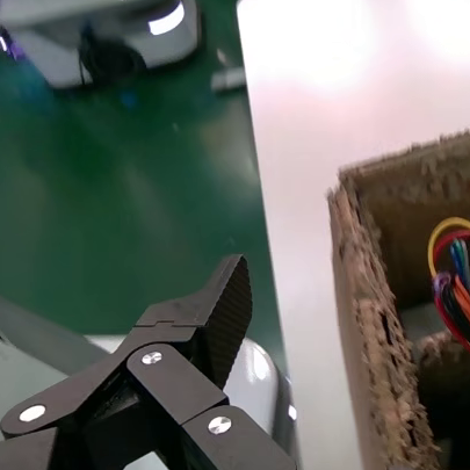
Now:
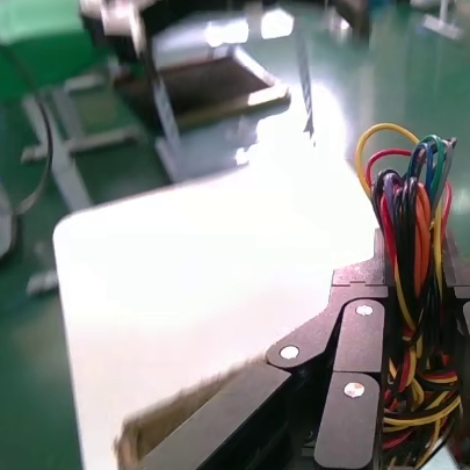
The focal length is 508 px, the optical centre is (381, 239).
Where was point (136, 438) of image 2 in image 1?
[355, 193]
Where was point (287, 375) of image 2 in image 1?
on the gripper
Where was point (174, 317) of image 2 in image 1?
[362, 104]
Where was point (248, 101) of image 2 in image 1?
out of view
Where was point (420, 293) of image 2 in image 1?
moved
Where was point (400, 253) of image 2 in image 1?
moved
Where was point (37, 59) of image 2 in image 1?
out of view
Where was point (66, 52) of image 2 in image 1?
out of view
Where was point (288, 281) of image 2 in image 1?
out of view
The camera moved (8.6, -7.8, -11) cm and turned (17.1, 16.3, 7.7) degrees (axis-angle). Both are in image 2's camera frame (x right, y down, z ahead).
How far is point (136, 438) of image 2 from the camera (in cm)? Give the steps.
Same point in image 1: (355, 193)
Lens distortion: small
Without the rotation = (355, 193) rotated by (-17.1, -16.3, -7.7) degrees = (205, 363)
Disparity in y = 363 − 438 = -75 px
Pixels from centre = 363 − 239 = 124 px
Depth = (focal length × move down − pixels from centre × move ahead) ÷ disparity = (508 × (-7.8) − 124 × (-11)) ÷ (-75) = (-3962.4 − (-1364)) ÷ (-75) = -2598.4 ÷ (-75) = 34.6 cm
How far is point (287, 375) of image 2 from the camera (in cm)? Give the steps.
Same point in image 1: it moves with the camera, so can't triangulate
Estimated depth ≈ 9.4 cm
